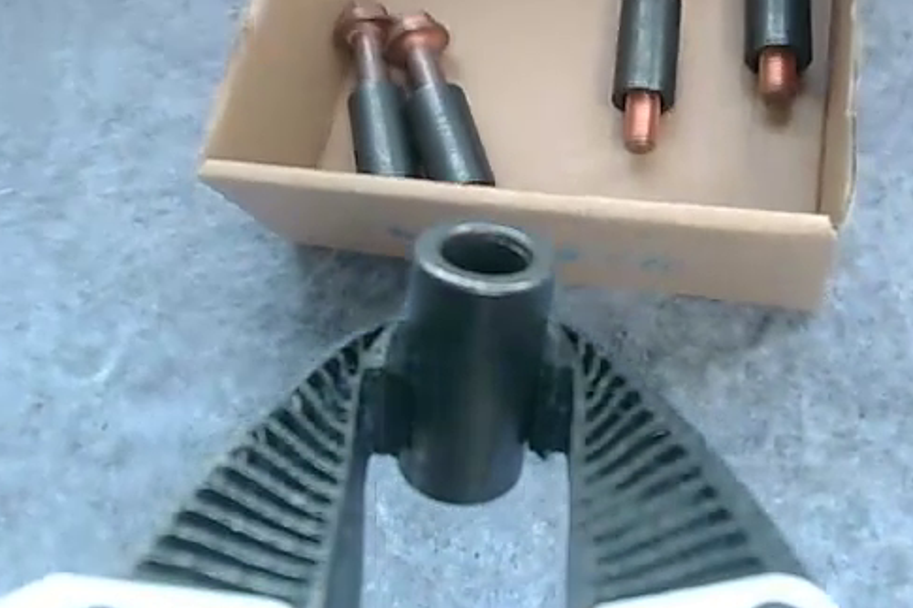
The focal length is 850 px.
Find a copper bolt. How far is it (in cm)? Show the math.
Position in the image: (364, 25)
Opposite edges: (357, 73), (366, 2)
Apparent size = sqrt((366 - 357)**2 + (73 - 2)**2) = 72 px
Actual size ~ 2.3 cm
Depth = focal length * actual size / apparent size = 850 * 2.3 / 72 = 27.2 cm
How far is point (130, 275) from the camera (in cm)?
26.9
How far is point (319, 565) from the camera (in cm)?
8.1
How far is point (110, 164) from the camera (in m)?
0.29
